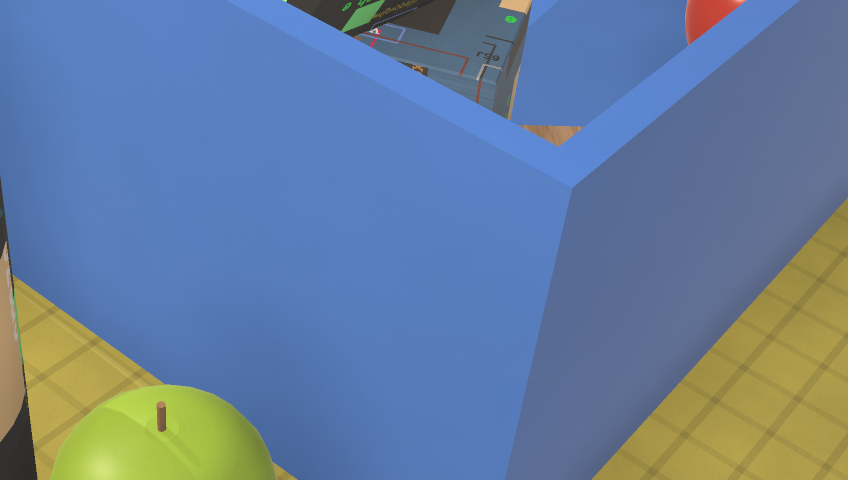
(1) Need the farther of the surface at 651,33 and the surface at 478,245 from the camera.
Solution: The surface at 651,33.
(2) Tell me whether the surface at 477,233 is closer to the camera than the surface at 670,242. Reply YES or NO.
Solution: YES.
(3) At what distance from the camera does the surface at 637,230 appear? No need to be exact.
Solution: 371mm.
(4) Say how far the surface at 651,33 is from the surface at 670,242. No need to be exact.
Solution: 308mm.
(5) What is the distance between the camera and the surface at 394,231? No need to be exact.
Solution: 361mm.
